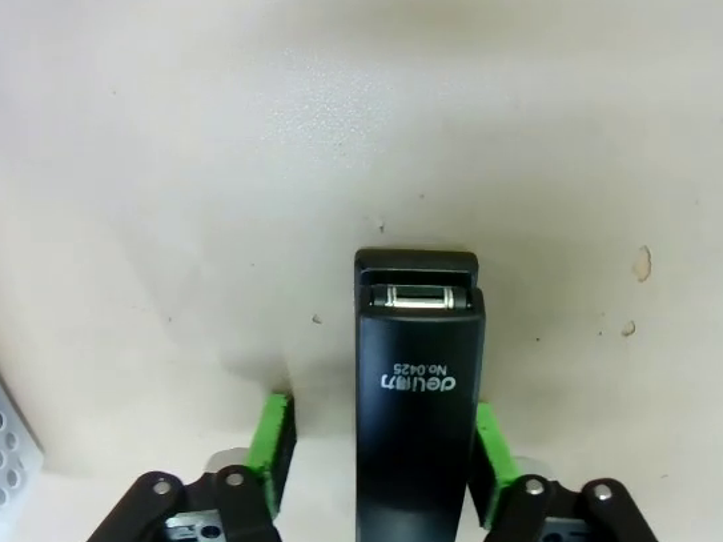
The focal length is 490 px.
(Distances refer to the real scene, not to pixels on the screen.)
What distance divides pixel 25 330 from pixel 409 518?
0.138 metres

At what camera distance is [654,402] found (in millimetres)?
124

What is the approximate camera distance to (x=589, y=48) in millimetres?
89

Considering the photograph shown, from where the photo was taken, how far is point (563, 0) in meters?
0.085

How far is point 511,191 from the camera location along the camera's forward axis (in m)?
0.105

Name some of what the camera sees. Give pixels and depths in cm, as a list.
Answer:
- black stapler (414, 410): 10.7 cm

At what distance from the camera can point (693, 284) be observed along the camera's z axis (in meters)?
0.107

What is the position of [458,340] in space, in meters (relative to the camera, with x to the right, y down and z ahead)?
(0.021, 0.015, 0.101)

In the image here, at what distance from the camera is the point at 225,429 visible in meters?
0.148

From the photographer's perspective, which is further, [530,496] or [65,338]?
[65,338]

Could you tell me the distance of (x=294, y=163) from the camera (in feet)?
0.357

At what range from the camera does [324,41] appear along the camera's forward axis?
3.78 inches

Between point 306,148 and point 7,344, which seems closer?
point 306,148

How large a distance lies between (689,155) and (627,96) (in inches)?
0.85

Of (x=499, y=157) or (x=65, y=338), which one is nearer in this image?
(x=499, y=157)

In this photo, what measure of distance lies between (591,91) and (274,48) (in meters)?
0.070

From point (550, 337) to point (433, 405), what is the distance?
0.125 feet

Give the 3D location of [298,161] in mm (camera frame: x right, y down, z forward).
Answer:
(-14, -25, 108)
